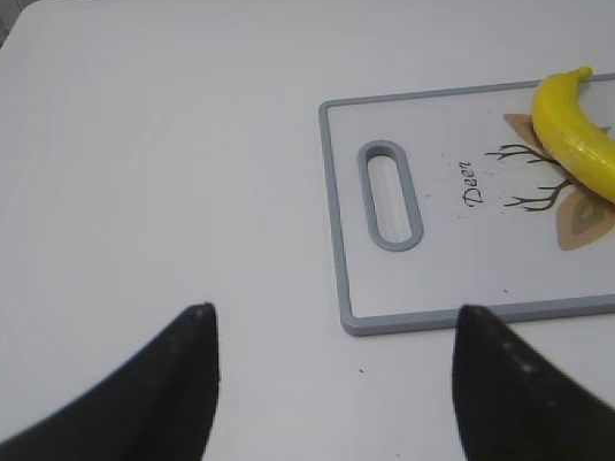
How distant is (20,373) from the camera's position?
1.237 feet

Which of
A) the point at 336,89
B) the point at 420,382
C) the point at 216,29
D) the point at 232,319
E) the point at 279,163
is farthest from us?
the point at 216,29

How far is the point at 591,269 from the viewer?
1.263 feet

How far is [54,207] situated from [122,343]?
14.4 cm

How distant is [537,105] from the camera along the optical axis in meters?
0.449

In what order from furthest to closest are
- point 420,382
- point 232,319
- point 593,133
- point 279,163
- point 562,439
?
point 279,163 > point 593,133 > point 232,319 > point 420,382 > point 562,439

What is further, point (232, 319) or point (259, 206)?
point (259, 206)

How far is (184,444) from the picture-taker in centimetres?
10.1

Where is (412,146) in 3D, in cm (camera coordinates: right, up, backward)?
(8.8, 7.0, -46.6)

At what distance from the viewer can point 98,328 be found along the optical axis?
0.392 metres

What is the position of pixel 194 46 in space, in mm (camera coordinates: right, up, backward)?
(-117, 191, -581)

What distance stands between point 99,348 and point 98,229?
0.336 feet

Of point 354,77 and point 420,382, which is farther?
point 354,77

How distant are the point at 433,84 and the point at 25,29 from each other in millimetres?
446

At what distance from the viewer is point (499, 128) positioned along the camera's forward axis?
0.471 m

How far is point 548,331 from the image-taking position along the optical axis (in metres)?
0.367

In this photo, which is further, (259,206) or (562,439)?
(259,206)

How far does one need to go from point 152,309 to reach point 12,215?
15.6cm

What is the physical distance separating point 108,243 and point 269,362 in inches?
6.34

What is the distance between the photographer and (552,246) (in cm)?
39.8

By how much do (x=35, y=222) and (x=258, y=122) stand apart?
0.649ft

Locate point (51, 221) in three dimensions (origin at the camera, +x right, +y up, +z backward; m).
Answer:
(-0.200, 0.008, -0.452)

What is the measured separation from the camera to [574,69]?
1.704 ft
